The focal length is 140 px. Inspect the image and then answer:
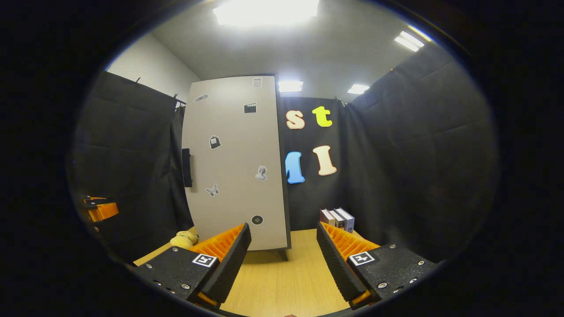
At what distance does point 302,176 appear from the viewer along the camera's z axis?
1.325 feet

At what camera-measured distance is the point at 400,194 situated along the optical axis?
8.72 inches

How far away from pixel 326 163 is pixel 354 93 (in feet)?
3.143

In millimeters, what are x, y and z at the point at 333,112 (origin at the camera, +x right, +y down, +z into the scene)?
(182, -198, 452)

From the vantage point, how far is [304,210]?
15.04 inches

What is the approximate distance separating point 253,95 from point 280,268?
0.953ft

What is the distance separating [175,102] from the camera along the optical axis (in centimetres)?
31.2

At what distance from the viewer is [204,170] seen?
0.491 ft

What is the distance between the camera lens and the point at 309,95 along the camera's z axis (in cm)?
108.7

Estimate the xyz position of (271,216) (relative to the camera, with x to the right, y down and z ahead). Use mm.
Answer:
(-13, 75, 158)

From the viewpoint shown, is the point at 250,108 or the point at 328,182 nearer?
the point at 250,108

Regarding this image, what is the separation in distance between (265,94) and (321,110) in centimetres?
35.4

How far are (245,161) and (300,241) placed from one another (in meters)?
0.230

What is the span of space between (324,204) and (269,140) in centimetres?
31.2

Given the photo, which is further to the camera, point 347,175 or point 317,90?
point 317,90

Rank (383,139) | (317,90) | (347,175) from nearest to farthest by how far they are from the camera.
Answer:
1. (383,139)
2. (347,175)
3. (317,90)

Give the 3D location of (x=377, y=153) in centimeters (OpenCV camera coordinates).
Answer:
(24.2, -2.3, 30.1)

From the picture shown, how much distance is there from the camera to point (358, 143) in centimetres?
37.3

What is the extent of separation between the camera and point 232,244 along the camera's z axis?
3.44 inches

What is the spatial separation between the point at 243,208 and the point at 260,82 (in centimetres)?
18.2

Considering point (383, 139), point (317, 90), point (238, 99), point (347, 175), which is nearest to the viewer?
point (238, 99)

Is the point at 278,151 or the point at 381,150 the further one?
the point at 381,150

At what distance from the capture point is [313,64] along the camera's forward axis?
2.186 feet
